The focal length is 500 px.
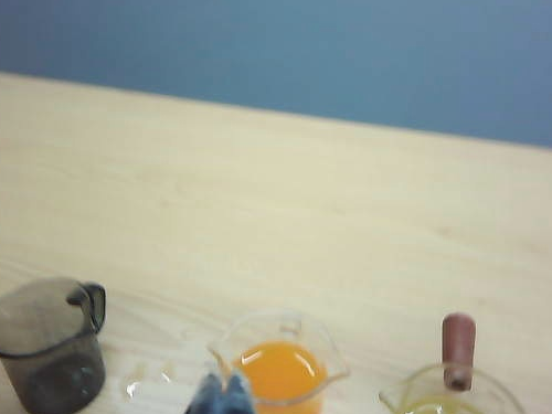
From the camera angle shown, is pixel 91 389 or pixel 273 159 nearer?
pixel 91 389

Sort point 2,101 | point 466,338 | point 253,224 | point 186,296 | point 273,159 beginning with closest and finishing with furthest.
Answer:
point 466,338 → point 186,296 → point 253,224 → point 273,159 → point 2,101

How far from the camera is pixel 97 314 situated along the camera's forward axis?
305 mm

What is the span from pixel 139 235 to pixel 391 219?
0.225 metres

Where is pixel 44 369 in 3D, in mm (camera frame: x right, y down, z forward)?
(-121, 84, 265)

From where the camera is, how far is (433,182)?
513 mm

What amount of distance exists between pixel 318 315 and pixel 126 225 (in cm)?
19.5

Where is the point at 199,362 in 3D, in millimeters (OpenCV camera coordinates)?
(-49, 100, 328)

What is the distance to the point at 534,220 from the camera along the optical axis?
18.19 inches

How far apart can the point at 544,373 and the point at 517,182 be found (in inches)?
9.55

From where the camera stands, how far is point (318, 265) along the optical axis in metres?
0.407

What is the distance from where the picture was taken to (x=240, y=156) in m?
0.556

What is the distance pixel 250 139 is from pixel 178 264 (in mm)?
227

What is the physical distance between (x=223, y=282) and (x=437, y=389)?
0.177 m

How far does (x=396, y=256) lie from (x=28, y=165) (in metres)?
0.392

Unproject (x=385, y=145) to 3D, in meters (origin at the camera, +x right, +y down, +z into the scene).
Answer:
(0.127, -0.072, 0.578)

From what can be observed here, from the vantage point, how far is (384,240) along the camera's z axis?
17.13 inches

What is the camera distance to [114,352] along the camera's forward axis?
334mm

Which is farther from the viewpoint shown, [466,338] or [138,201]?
[138,201]

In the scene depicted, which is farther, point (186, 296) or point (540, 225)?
point (540, 225)

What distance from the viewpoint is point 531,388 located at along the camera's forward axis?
316mm

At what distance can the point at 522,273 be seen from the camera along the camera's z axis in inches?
15.83

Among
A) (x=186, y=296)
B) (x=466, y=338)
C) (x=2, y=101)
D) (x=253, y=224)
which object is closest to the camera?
(x=466, y=338)
